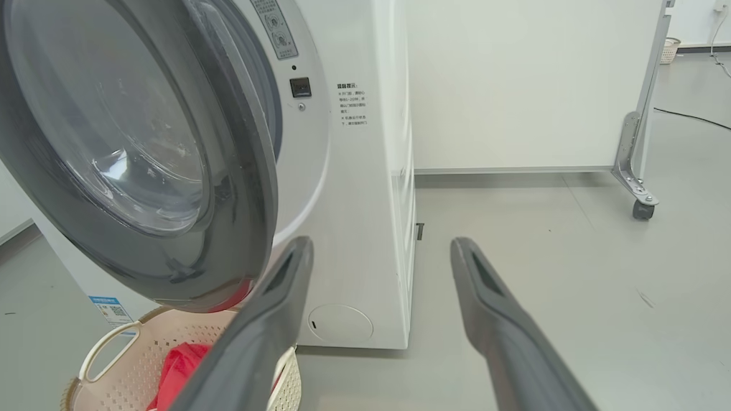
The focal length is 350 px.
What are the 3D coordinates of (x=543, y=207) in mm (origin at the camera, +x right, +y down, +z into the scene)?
(495, 4, 978)

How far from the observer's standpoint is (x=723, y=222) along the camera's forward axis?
0.81m

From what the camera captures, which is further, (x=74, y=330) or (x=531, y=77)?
(x=531, y=77)

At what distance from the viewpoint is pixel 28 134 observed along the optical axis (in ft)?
1.53

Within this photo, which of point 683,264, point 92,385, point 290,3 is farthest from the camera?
point 683,264

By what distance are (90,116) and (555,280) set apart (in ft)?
2.80

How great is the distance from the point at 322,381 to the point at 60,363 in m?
0.55

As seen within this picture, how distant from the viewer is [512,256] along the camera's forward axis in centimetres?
80.3

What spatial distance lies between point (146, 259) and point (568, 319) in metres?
0.71

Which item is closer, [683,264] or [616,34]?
[683,264]

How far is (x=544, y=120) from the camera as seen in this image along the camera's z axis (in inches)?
36.97

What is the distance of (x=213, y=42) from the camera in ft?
0.81

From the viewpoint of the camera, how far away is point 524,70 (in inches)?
35.23

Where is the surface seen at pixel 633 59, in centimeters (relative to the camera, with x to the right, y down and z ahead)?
(63.2, -34.3, 84.1)

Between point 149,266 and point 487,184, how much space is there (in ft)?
3.19

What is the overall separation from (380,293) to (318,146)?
0.23 meters

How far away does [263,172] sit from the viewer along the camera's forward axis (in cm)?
29.3

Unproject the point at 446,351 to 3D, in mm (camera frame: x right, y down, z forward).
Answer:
(143, 258, 598)

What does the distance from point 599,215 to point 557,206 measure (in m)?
0.10

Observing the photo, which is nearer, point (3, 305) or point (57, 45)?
point (57, 45)

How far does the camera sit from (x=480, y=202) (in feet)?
3.43

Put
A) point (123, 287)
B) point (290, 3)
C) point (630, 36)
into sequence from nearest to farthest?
1. point (290, 3)
2. point (123, 287)
3. point (630, 36)

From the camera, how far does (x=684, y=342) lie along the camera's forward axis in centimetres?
54.6
